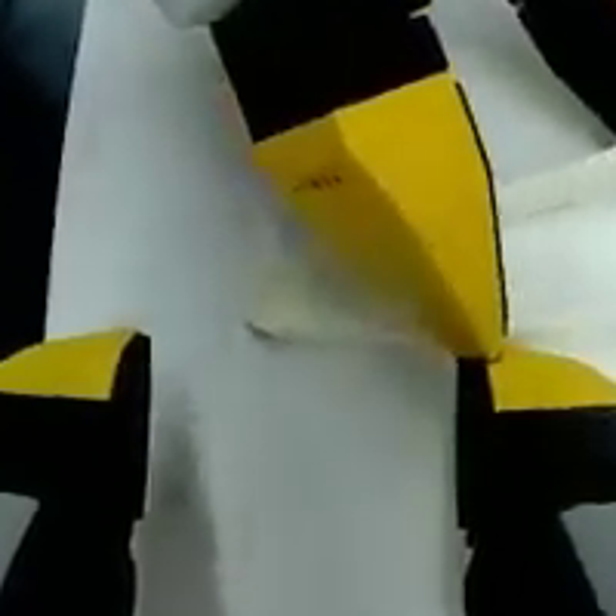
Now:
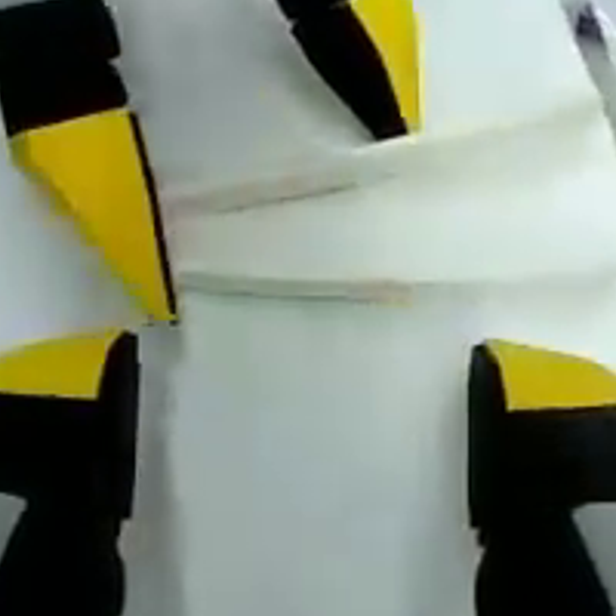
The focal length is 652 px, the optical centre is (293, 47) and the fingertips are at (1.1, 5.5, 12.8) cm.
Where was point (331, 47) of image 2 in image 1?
[569, 31]
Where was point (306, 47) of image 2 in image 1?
[536, 35]
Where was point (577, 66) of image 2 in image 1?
out of view
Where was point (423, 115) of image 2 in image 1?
out of view
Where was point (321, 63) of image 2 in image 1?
[554, 52]
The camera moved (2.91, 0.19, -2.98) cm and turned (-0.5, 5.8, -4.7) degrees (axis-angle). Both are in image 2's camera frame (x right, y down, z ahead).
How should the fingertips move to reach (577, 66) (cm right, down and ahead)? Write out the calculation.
Same point in image 1: out of view, so can't triangulate
Depth ~ 17.5 cm
Right of the camera ~ 8.2 cm
Down from the camera ~ 0.5 cm
Offset = (right, down, depth) - fingertips = (8.2, 0.5, 17.5) - (1.1, 5.5, 12.8) = (7.1, -5.0, 4.7) cm
If I closed now, would that point be between the fingertips? no
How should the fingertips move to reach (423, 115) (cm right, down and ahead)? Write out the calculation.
Same point in image 1: out of view, so can't triangulate
Depth ~ 17.9 cm
Right of the camera = (x - centre x) * depth / focal length = (423 - 293) * 17.9 / 652 = 3.6 cm
Down from the camera = (y - centre y) * depth / focal length = (115 - 47) * 17.9 / 652 = 1.9 cm
Offset = (right, down, depth) - fingertips = (3.6, 1.9, 17.9) - (1.1, 5.5, 12.8) = (2.5, -3.6, 5.1) cm
If I closed now, would that point be between the fingertips? no
